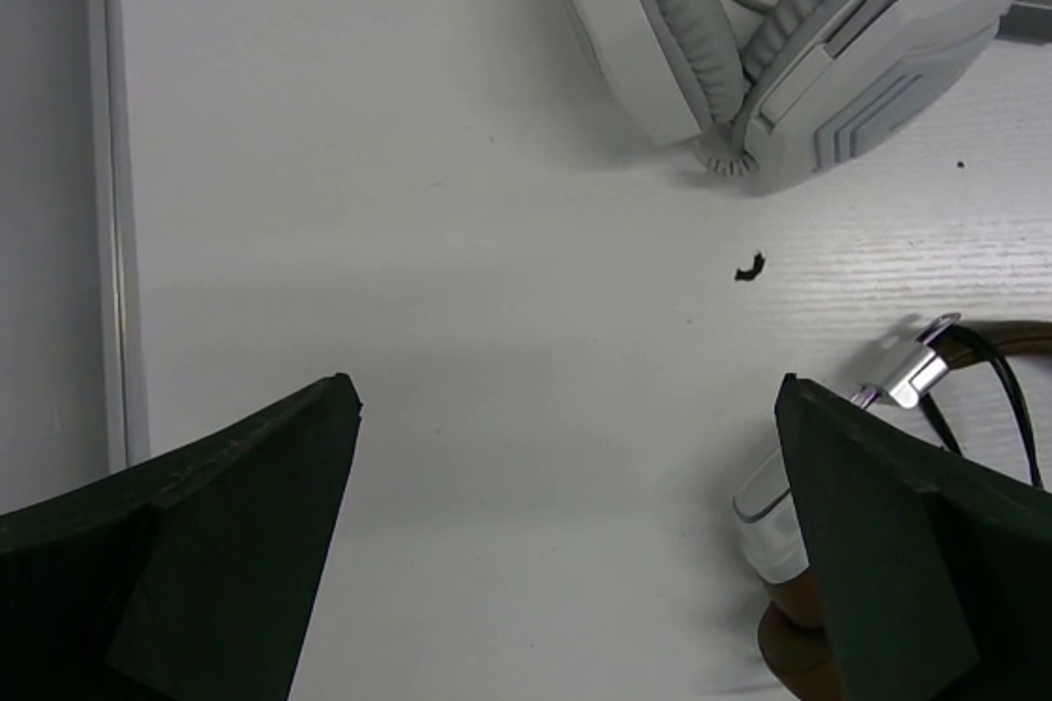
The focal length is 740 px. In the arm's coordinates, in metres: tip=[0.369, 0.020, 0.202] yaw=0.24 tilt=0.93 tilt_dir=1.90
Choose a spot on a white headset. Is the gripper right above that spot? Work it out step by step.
White headset: pixel (887, 19)
Going straight down, the gripper lands at: (632, 365)
Error right in the image ≈ 0.095 m
Error up in the image ≈ 0.118 m
Image right, in the arm's axes = (cos(yaw), sin(yaw)) = (cos(0.24), sin(0.24)) = (0.971, 0.238)
Image up, in the arm's axes = (-sin(yaw), cos(yaw)) = (-0.238, 0.971)
Move = error right × image right + error up × image up = 0.095 × (0.971, 0.238) + 0.118 × (-0.238, 0.971) = (0.064, 0.137) m
Target = tip + move = (0.369, 0.020) + (0.064, 0.137) = (0.433, 0.157) m
Length of the move = √(0.064² + 0.137²) = 0.151 m
Lined up (within 0.02 m)? 0.151 ≥ 0.02, so no
